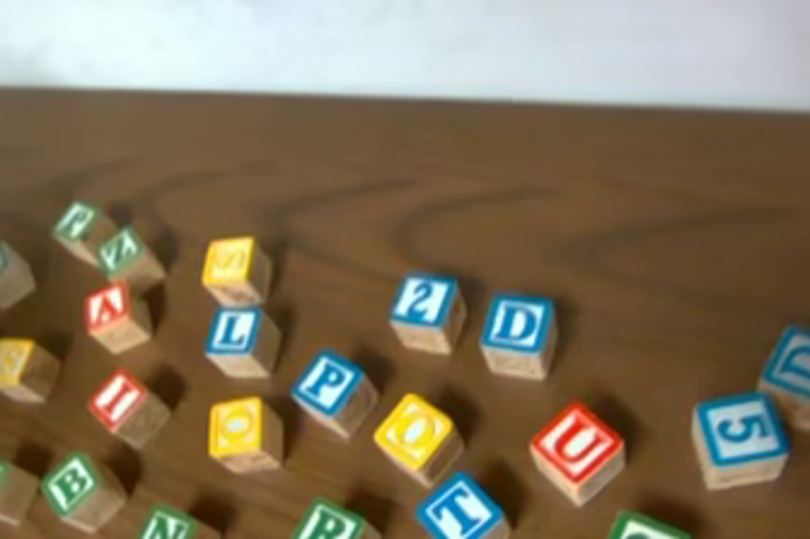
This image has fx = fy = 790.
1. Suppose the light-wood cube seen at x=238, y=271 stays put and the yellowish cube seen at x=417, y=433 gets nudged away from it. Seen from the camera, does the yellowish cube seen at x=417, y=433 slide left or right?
Right
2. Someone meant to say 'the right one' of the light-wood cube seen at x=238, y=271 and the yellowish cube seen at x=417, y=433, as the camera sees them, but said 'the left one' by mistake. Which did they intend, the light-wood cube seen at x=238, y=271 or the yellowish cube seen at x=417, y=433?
The yellowish cube
